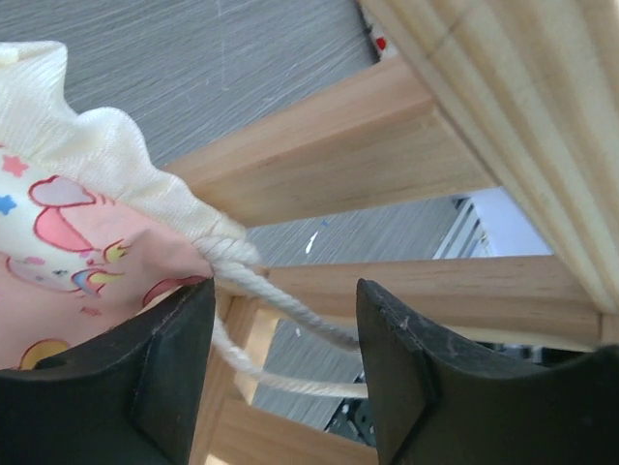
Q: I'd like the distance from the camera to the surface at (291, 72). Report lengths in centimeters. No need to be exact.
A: 43 centimeters.
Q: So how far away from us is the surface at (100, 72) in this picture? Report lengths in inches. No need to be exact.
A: 12 inches.
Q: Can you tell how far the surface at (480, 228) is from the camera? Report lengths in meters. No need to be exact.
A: 0.70 meters.
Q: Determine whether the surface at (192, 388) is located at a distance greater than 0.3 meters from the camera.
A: No.
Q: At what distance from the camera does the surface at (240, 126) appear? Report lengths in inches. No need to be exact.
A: 15 inches.
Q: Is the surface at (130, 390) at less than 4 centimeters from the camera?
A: No.
